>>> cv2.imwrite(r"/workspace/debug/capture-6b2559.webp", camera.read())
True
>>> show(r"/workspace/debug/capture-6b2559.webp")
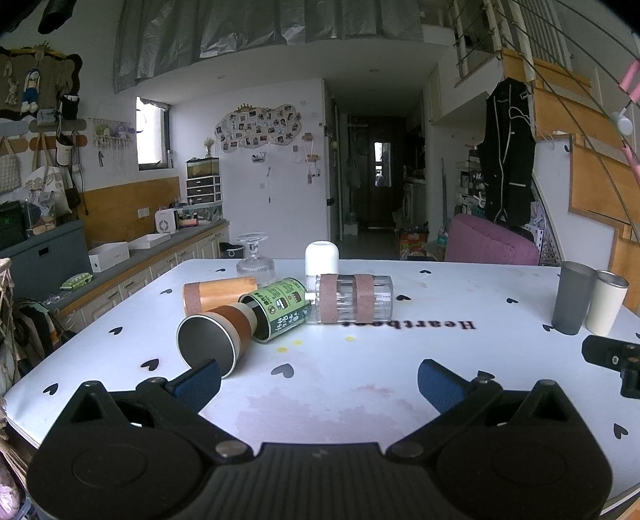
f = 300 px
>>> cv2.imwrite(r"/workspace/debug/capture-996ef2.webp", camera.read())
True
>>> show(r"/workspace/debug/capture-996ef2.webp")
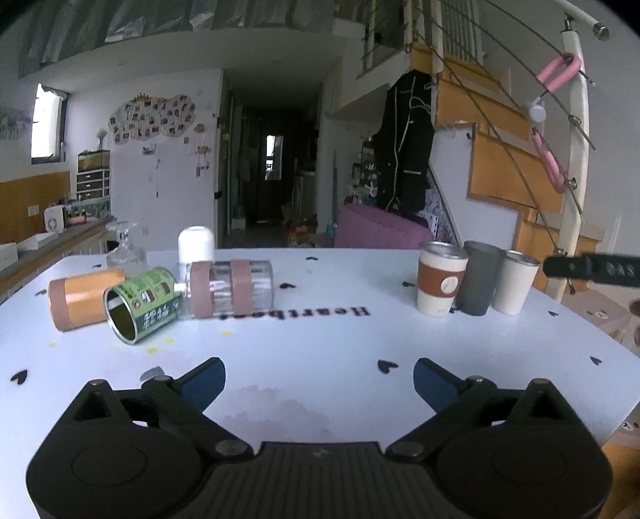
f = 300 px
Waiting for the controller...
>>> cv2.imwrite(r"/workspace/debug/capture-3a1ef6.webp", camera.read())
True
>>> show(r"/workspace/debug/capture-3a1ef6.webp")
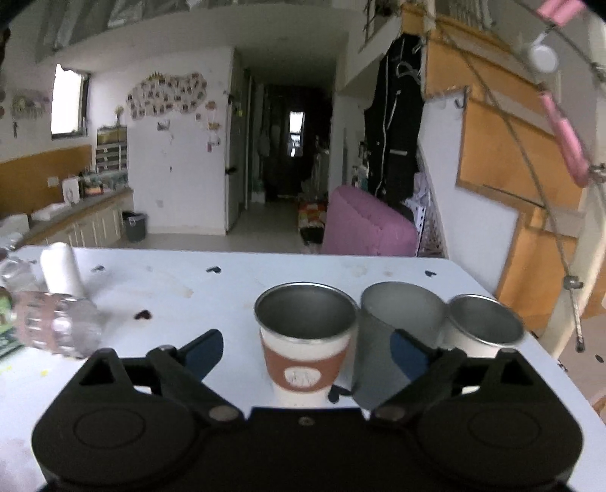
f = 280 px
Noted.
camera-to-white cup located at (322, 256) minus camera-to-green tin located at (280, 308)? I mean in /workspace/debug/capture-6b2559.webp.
11.0 cm.
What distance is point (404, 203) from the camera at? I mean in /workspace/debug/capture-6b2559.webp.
402.5 cm.
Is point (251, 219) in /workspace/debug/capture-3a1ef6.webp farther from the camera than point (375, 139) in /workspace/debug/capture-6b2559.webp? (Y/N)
N.
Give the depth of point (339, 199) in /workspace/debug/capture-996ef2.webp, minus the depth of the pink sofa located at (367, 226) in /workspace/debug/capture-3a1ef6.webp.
180.5 cm.
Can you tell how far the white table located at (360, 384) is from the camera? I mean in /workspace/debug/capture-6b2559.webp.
32.5 cm.
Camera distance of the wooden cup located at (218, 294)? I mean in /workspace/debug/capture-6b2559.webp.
43.1 cm.
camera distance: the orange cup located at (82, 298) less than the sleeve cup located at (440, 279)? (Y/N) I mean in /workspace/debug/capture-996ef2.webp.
Y.
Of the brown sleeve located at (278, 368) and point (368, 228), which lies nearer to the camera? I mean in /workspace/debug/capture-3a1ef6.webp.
The brown sleeve located at (278, 368).
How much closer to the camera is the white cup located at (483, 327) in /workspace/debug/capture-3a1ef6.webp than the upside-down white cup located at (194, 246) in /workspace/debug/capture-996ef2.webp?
19.2 cm.
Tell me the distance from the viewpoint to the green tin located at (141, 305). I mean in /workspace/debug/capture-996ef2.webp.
28.9 cm.
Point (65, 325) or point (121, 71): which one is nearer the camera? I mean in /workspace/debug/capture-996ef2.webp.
Point (65, 325).
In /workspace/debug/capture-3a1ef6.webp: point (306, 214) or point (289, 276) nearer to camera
Point (289, 276).
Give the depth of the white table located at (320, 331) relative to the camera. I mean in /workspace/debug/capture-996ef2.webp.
37.5 cm.
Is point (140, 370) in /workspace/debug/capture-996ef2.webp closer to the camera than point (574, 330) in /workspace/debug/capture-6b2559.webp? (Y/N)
Y.
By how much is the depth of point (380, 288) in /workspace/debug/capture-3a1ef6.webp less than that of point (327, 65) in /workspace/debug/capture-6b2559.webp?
175.6 cm.
